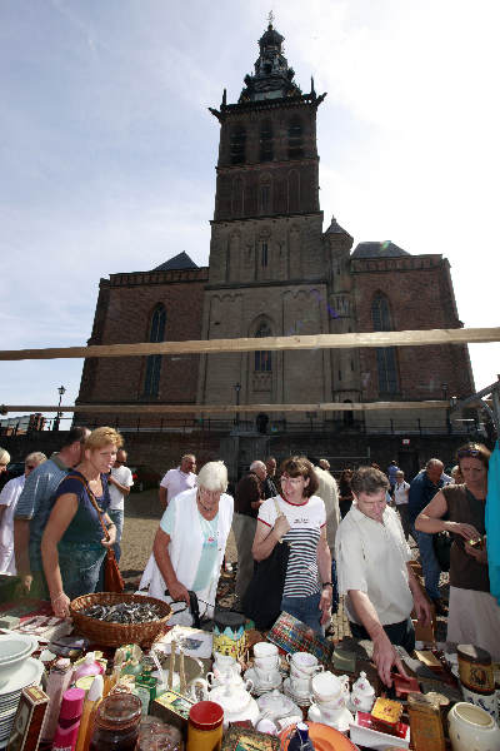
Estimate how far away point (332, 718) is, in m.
1.415
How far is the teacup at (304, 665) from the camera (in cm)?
164.9
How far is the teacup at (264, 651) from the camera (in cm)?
167.4
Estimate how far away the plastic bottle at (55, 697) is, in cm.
133.5
